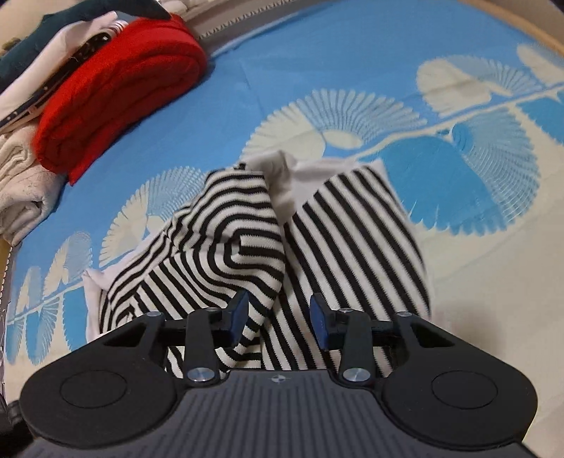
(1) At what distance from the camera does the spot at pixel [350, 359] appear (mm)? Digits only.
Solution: 64
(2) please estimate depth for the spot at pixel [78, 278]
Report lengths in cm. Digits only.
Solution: 42.1
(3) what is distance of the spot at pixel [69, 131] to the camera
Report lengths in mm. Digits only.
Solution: 513
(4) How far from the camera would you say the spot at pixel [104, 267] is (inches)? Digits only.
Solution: 15.6
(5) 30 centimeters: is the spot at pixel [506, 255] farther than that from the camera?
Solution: no
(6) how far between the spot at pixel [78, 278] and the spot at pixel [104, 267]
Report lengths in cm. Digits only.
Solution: 10.7
